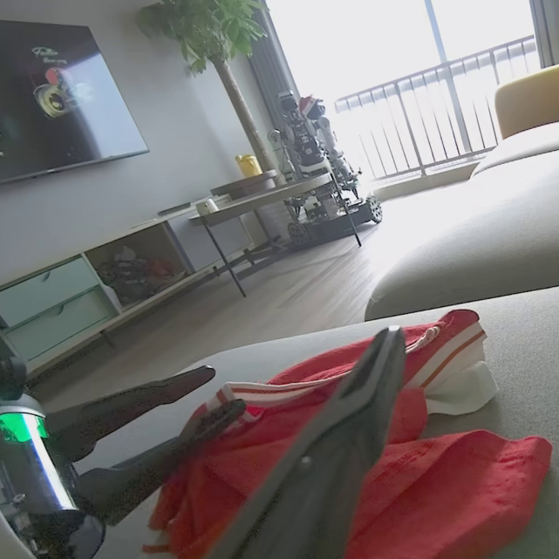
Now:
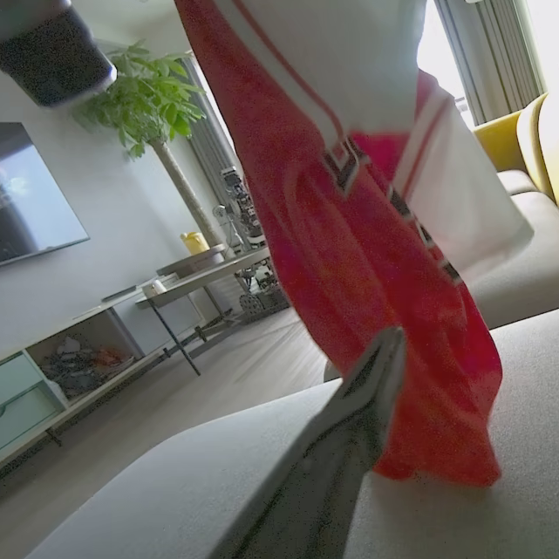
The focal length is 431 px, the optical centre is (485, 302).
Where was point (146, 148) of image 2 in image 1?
[207, 64]
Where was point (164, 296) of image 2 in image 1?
[216, 215]
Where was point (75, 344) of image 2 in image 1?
[131, 253]
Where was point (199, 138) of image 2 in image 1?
[259, 58]
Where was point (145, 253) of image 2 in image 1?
[200, 171]
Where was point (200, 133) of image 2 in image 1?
[260, 53]
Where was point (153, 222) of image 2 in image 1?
[209, 141]
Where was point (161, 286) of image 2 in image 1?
[214, 205]
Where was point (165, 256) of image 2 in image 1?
[219, 176]
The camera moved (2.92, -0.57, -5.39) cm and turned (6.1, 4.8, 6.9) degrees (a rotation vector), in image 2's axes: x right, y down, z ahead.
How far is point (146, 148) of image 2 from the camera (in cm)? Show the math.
Match in image 1: (207, 64)
Lens distortion: too large to triangulate
Depth by eye ~ 326.6 cm
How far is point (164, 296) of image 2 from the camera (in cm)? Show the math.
Match in image 1: (216, 215)
Lens distortion: too large to triangulate
Depth by eye ~ 220.2 cm
